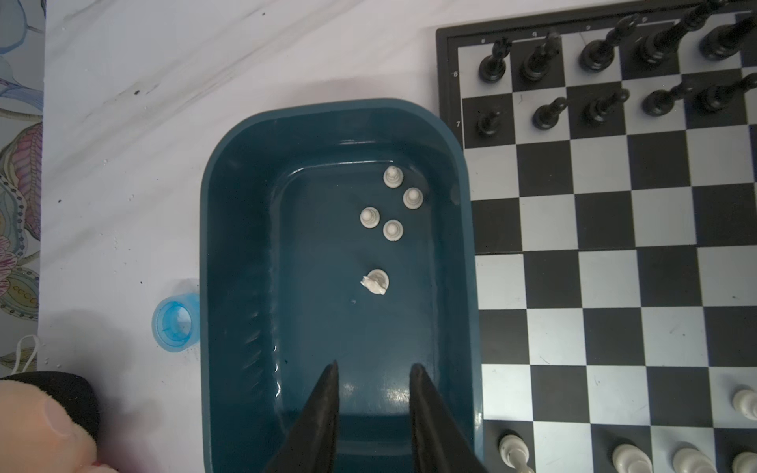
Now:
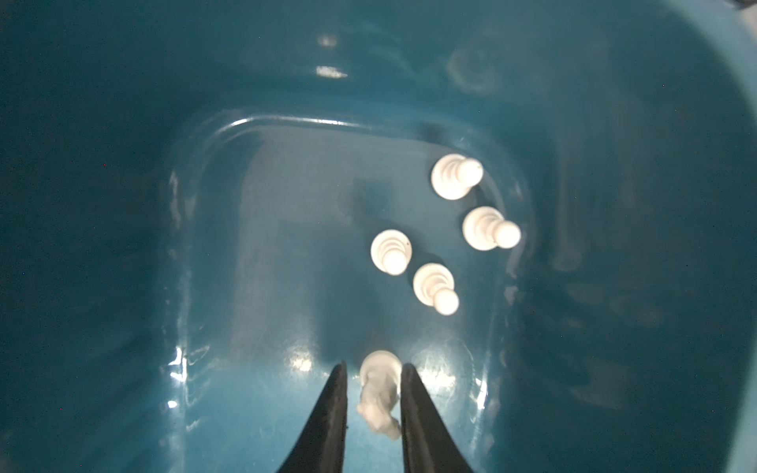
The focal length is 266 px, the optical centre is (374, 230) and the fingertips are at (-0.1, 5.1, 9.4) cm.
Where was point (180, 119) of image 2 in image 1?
[272, 175]
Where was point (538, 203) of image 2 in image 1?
[430, 179]
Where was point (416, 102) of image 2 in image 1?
[368, 147]
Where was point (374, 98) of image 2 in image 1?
[351, 149]
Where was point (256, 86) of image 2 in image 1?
[302, 155]
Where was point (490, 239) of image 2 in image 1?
[415, 203]
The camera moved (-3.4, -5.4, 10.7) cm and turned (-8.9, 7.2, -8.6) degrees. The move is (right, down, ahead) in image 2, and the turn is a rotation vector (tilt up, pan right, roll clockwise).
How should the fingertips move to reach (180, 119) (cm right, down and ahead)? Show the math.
Same point in image 1: (272, 175)
Lens distortion: small
Without the rotation = (272, 175) rotated by (8.9, -7.2, 8.6) degrees = (239, 106)
Parallax in x = 239 - 180 = 59 px
Pixels from centre = 239 - 374 = -135 px
Depth = (focal length × move right - pixels from centre × move ahead) / parallax = (266 × (-3.4) - (-135) × 10.7) / 59 = (-904.4 - (-1444.5)) / 59 = 540.1 / 59 = 9.2 cm
Right of the camera ≈ -6.7 cm
Down from the camera ≈ -3.5 cm
Offset = (right, down, depth) - fingertips = (-6.7, -3.5, 9.2) - (-0.1, 5.1, 9.4) = (-6.6, -8.6, -0.2) cm
Between the fingers? no
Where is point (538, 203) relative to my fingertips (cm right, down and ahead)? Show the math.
Same point in image 1: (430, 179)
Lens distortion: small
Without the rotation = (430, 179) rotated by (8.9, -7.2, 8.6) degrees = (408, 143)
Parallax in x = 408 - 538 = -130 px
Pixels from centre = 408 - 374 = 34 px
Depth = (focal length × move right - pixels from centre × move ahead) / parallax = (266 × (-3.4) - 34 × 10.7) / (-130) = (-904.4 - 363.8) / (-130) = -1268.2 / (-130) = 9.8 cm
Right of the camera = (x - centre x) × depth / focal length = (538 - 374) × 9.8 / 266 = 6.0 cm
Down from the camera = (y - centre y) × depth / focal length = (203 - 230) × 9.8 / 266 = -1.0 cm
Offset = (right, down, depth) - fingertips = (6.0, -1.0, 9.8) - (-0.1, 5.1, 9.4) = (6.1, -6.1, 0.4) cm
Between the fingers? no
